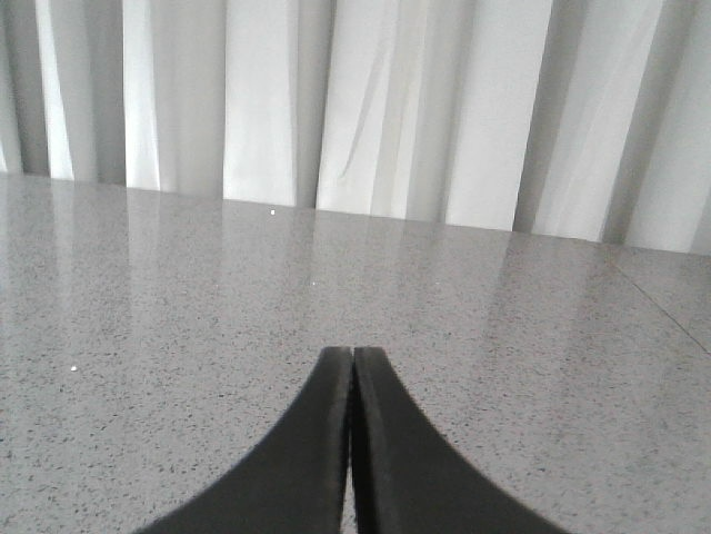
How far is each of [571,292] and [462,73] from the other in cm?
30.0

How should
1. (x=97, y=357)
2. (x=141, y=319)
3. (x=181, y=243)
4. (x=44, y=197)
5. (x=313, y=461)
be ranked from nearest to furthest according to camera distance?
(x=313, y=461) < (x=97, y=357) < (x=141, y=319) < (x=181, y=243) < (x=44, y=197)

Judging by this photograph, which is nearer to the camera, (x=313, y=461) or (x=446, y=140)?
(x=313, y=461)

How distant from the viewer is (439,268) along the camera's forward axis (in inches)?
23.74

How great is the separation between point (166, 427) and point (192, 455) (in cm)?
3.0

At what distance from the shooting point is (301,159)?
74.6cm

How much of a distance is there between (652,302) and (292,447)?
0.603 m

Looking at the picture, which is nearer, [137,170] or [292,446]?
[292,446]

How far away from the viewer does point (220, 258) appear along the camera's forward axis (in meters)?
0.562

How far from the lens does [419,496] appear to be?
2.50 inches

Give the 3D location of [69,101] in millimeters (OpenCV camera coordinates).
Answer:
(-368, -198, 720)

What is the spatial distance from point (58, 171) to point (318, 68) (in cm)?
38.1

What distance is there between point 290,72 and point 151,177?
0.240m

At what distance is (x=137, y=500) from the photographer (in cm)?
27.3

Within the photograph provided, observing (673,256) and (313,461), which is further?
(673,256)

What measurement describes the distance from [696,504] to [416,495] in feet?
1.077

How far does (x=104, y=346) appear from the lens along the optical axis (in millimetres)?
394

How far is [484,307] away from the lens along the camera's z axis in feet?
1.716

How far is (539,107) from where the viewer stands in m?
0.709

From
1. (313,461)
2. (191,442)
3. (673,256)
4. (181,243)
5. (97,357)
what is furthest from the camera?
(673,256)

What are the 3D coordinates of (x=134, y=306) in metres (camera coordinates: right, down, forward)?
(-0.178, 0.043, 0.451)

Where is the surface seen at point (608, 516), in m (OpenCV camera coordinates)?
(0.137, 0.141, 0.296)

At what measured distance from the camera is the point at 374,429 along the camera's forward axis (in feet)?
0.265
